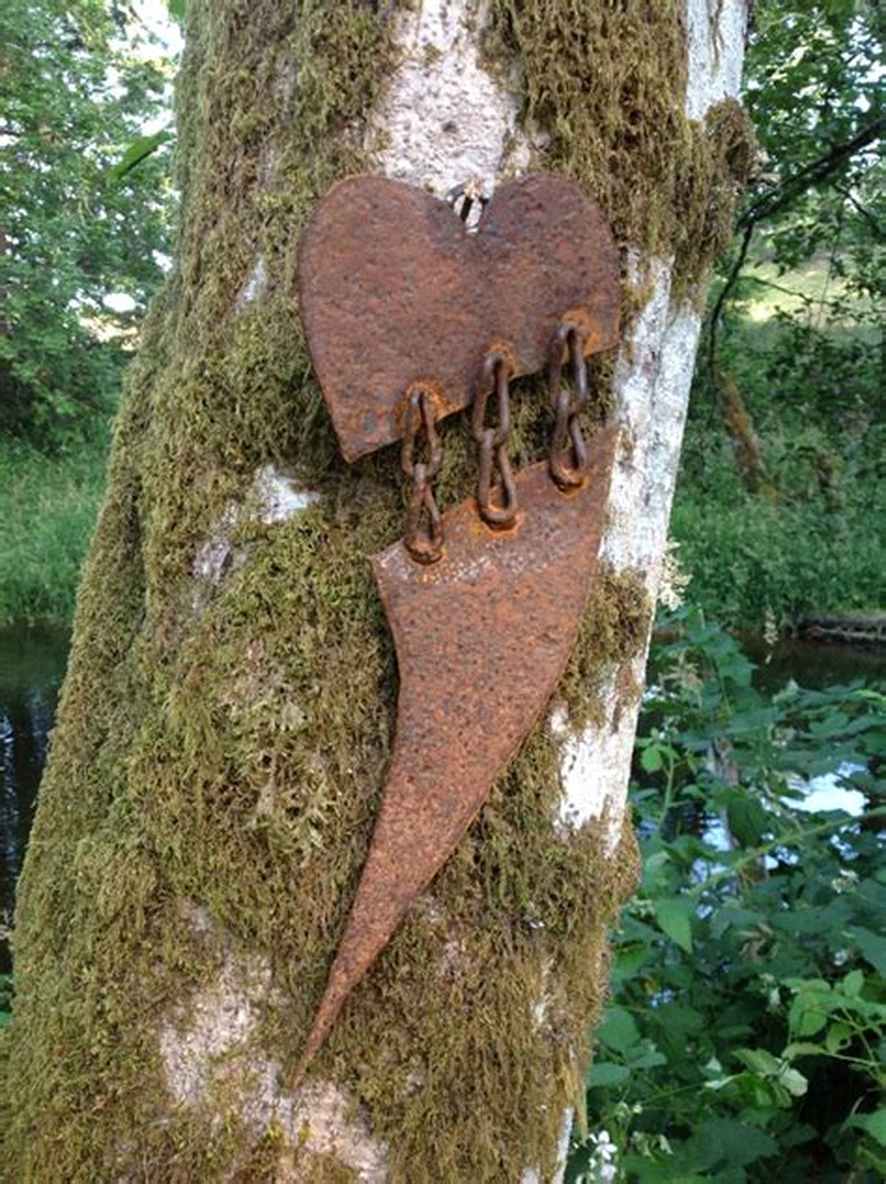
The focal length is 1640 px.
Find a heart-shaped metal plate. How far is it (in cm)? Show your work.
Pixel: (445, 294)
Edge pixels: (307, 335), (610, 238)
Size in pixels = sqrt((610 - 307)**2 + (335 - 238)**2) = 318 px
Real size ~ 14.1 cm
Depth = focal length * real size / size in pixels = 1640 * 14.1 / 318 = 72.7 cm
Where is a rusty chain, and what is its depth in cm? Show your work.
Pixel: (494, 442)
Edge pixels: (492, 352), (498, 528)
Size in pixels = sqrt((498 - 492)**2 + (528 - 352)**2) = 176 px
Real size ~ 7.8 cm
Depth = focal length * real size / size in pixels = 1640 * 7.8 / 176 = 72.7 cm
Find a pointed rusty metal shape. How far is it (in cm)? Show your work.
Pixel: (468, 687)
Edge pixels: (300, 1074), (608, 429)
Size in pixels = sqrt((608 - 300)**2 + (1074 - 429)**2) = 715 px
Real size ~ 32.1 cm
Depth = focal length * real size / size in pixels = 1640 * 32.1 / 715 = 73.6 cm
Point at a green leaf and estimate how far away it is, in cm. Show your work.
Pixel: (735, 1141)
Edge pixels: (700, 1136), (776, 1149)
Size in pixels = sqrt((776 - 700)**2 + (1149 - 1136)**2) = 77 px
Real size ~ 5.2 cm
Depth = focal length * real size / size in pixels = 1640 * 5.2 / 77 = 110.8 cm
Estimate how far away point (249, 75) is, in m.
0.801
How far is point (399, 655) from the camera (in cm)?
73.3
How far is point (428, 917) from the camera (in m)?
0.753
